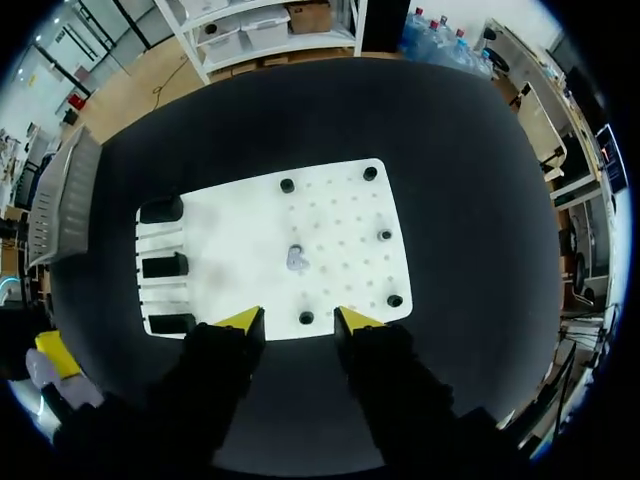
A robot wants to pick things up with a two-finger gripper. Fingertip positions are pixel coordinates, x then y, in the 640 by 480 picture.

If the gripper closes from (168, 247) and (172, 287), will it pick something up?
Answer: Yes

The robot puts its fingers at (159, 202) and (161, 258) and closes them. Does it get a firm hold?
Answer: No

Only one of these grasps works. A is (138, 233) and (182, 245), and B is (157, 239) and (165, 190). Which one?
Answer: B

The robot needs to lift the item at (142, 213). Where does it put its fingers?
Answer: [[165, 194], [165, 234]]

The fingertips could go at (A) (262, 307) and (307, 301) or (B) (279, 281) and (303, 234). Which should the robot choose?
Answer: B

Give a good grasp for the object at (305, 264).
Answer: [[290, 282], [307, 240]]

